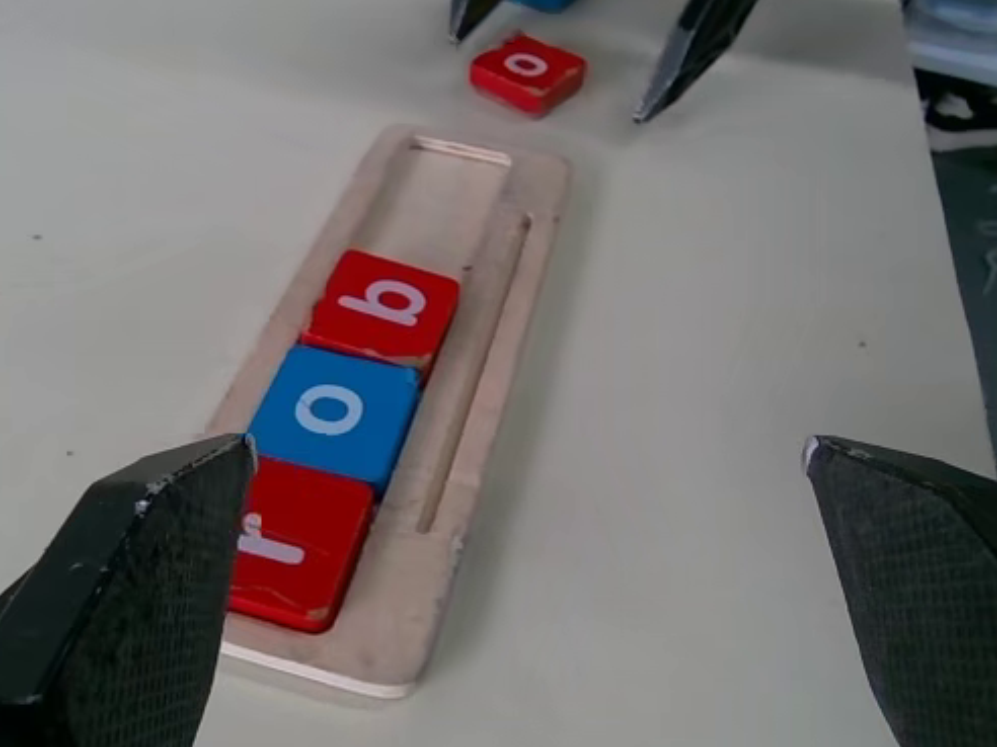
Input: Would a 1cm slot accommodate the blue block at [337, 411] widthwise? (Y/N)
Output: N
